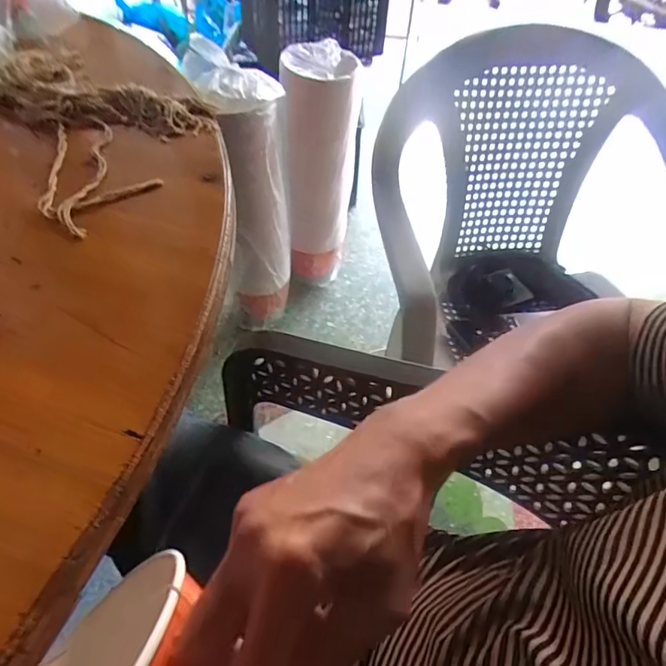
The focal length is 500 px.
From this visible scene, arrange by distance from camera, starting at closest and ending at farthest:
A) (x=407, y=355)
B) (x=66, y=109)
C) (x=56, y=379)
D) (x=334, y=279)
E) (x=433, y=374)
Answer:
1. (x=56, y=379)
2. (x=433, y=374)
3. (x=66, y=109)
4. (x=407, y=355)
5. (x=334, y=279)

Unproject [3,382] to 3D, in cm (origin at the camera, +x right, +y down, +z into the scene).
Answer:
(-20.8, 3.2, 31.6)

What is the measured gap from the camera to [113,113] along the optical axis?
1.698ft

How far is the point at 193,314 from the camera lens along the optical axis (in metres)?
0.36

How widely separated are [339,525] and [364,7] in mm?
1530

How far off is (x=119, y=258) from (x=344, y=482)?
266mm

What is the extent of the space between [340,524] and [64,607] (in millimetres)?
150

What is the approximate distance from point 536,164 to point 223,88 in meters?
0.56

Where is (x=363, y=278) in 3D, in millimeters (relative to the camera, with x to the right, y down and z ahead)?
(89, -160, 1470)

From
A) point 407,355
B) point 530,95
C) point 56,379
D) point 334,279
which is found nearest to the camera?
point 56,379

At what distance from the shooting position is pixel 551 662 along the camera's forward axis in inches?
9.16

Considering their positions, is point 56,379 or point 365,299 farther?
point 365,299

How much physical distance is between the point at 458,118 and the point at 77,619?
79.1cm

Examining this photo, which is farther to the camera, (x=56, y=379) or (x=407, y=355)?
(x=407, y=355)

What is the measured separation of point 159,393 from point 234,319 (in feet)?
3.32

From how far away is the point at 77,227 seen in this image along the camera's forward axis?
1.348ft

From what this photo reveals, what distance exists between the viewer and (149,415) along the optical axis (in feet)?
1.00

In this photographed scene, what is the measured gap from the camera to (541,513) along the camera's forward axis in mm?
460

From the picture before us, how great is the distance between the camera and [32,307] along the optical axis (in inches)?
14.15

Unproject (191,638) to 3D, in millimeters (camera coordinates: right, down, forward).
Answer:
(-61, 132, 216)

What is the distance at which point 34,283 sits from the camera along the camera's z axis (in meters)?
0.37

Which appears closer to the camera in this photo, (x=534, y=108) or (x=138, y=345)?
(x=138, y=345)

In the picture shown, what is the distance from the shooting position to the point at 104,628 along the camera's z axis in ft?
1.06
